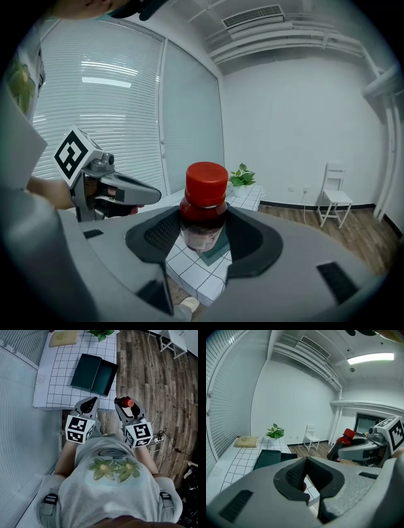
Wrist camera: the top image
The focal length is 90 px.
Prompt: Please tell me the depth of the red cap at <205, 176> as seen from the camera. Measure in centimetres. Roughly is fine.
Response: 7 cm.

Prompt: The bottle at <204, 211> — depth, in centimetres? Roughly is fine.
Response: It's roughly 8 cm from the lens.

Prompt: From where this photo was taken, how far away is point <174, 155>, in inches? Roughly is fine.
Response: Roughly 32 in from the viewpoint.

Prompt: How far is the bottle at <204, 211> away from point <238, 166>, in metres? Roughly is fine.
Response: Roughly 1.65 m in a straight line.

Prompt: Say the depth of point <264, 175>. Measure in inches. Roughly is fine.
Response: Estimated at 57 in.

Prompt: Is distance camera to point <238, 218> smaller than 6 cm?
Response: No

